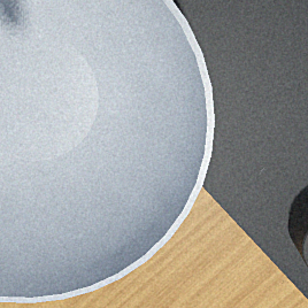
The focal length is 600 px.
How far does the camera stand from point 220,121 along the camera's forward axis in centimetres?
32.0

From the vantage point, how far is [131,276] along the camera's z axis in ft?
1.151

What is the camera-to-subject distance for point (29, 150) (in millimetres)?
315

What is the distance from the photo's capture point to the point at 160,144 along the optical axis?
29.5 centimetres

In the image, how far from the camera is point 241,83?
0.314 meters
